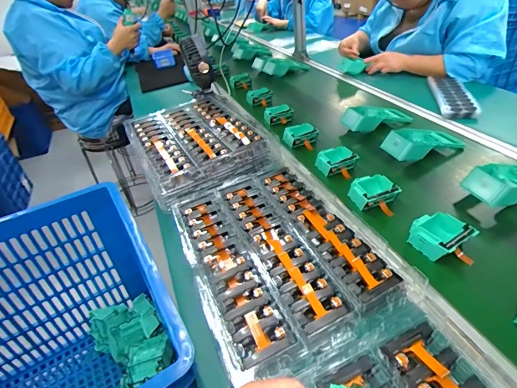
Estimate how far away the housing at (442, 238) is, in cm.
52.4
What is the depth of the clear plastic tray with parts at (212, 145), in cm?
78.3
